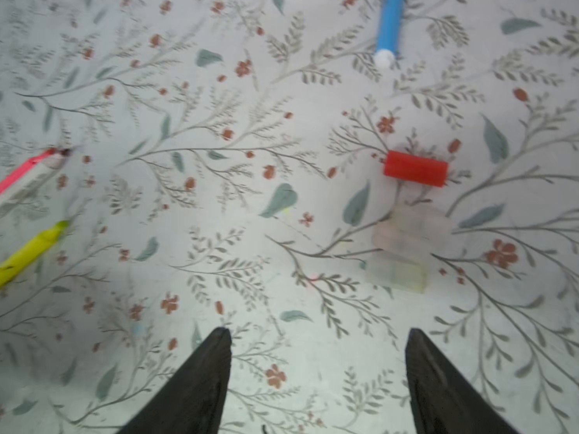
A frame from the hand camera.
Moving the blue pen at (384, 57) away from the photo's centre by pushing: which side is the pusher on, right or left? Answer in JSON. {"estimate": "left"}
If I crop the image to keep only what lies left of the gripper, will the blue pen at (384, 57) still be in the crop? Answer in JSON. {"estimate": "no"}
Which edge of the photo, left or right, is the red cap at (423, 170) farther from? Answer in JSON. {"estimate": "left"}
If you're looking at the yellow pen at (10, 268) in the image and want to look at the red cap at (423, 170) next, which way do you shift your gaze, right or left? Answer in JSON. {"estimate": "right"}
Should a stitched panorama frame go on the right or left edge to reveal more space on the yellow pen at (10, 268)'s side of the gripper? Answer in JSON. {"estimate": "left"}
